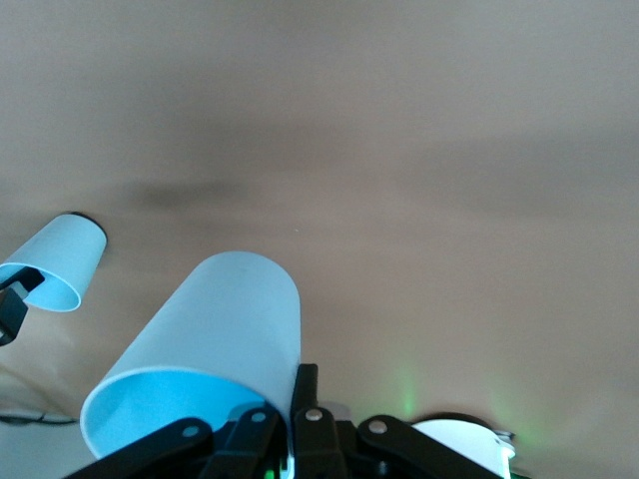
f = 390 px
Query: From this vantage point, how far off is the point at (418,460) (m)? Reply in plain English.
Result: The distance between the lens and the point at (418,460) is 0.094 m.
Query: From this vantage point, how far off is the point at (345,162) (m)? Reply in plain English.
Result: The distance between the lens and the point at (345,162) is 0.326 m.
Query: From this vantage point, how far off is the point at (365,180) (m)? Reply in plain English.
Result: The distance between the lens and the point at (365,180) is 0.335 m.
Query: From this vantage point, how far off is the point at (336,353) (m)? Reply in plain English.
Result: The distance between the lens and the point at (336,353) is 0.519 m.
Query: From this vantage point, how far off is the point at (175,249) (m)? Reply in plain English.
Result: The distance between the lens and the point at (175,249) is 0.433 m.
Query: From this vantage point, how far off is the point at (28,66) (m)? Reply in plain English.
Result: The distance between the lens and the point at (28,66) is 0.314 m.
